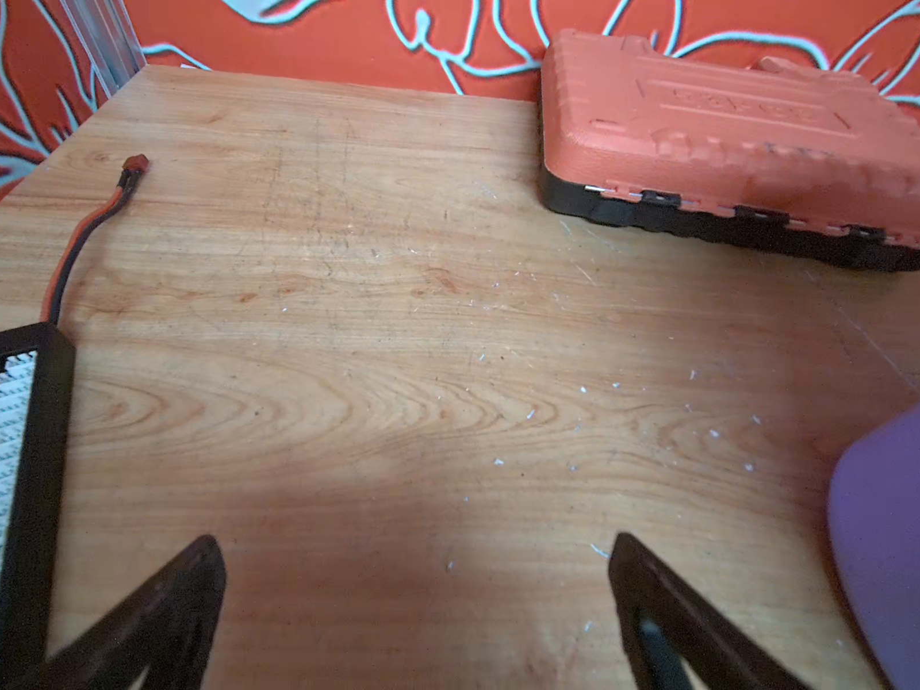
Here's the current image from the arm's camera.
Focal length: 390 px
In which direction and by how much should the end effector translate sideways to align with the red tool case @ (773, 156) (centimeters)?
22.1 centimeters to the right, more or less.
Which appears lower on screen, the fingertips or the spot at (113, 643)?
The spot at (113, 643) is lower in the picture.
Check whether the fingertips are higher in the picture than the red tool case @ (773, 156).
No.
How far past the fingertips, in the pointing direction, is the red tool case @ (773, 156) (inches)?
The red tool case @ (773, 156): 7.6 inches.
